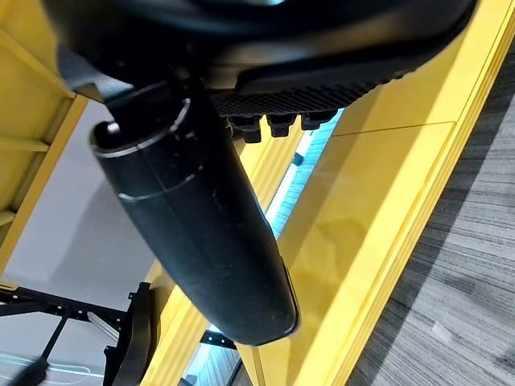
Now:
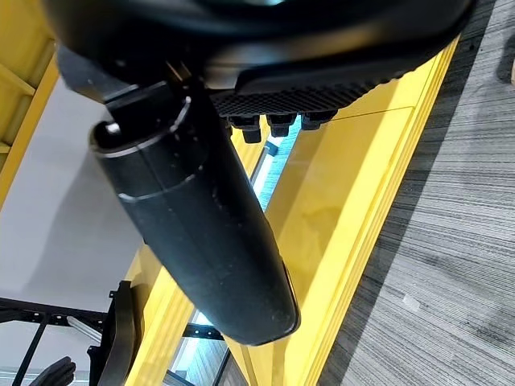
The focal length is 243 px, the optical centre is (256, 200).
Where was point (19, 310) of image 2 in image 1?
[44, 303]
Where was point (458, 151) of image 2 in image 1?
[501, 171]
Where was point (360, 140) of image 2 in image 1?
[393, 154]
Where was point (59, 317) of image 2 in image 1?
[80, 312]
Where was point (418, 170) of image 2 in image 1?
[457, 188]
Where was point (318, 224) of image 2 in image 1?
[343, 240]
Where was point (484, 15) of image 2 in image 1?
out of view
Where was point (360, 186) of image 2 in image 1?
[391, 202]
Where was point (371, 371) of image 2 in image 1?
out of view
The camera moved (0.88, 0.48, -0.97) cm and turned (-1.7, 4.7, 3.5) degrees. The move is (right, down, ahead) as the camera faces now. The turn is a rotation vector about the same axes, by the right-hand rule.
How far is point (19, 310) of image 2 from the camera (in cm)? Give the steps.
In image 1: (44, 303)
Lens distortion: small
Corrected for the turn = (44, 303) rotated by (1.7, -4.7, -3.5) degrees = (17, 316)
Parallax in y = 316 - 310 = 6 px, too small to triangulate
Estimated depth ≈ 67.4 cm
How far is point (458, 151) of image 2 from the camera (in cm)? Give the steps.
In image 1: (501, 171)
Lens distortion: small
Corrected for the turn = (501, 171) rotated by (1.7, -4.7, -3.5) degrees = (463, 153)
Parallax in x = 463 - 458 = 5 px, too small to triangulate
Estimated depth ≈ 60.9 cm
